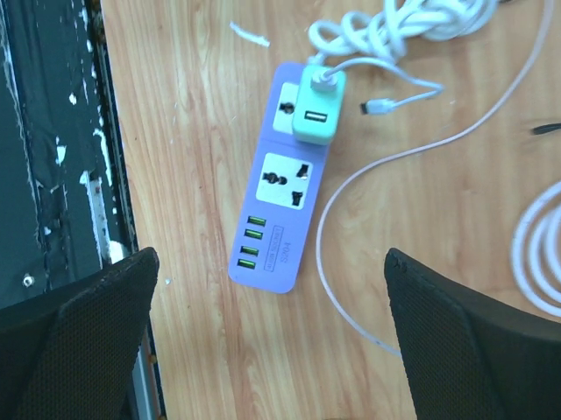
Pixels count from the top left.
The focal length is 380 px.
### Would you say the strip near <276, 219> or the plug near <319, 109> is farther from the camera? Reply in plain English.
From the camera's viewpoint, the farther of the strip near <276, 219> and the plug near <319, 109> is the strip.

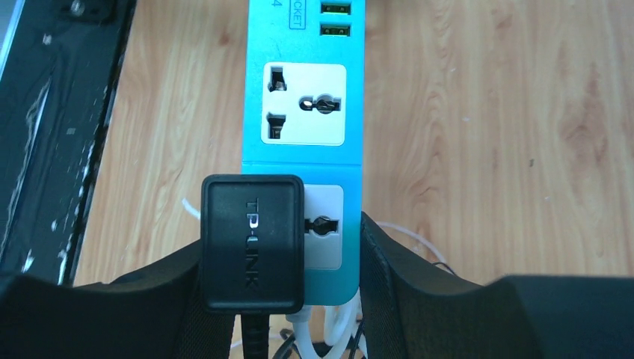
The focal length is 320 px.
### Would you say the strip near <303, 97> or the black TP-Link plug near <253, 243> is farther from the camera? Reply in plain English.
From the camera's viewpoint, the farther of the strip near <303, 97> and the black TP-Link plug near <253, 243> is the strip.

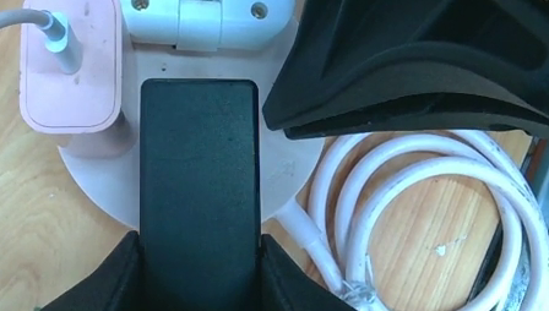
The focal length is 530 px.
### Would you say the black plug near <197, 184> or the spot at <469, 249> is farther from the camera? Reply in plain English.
From the camera's viewpoint, the farther of the black plug near <197, 184> and the spot at <469, 249> is the spot at <469, 249>.

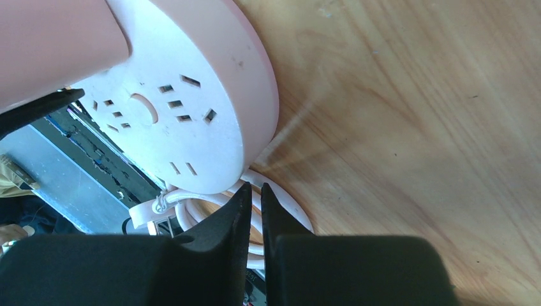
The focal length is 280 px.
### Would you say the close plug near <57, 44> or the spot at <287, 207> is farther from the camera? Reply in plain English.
From the camera's viewpoint, the farther of the close plug near <57, 44> and the spot at <287, 207> is the spot at <287, 207>.

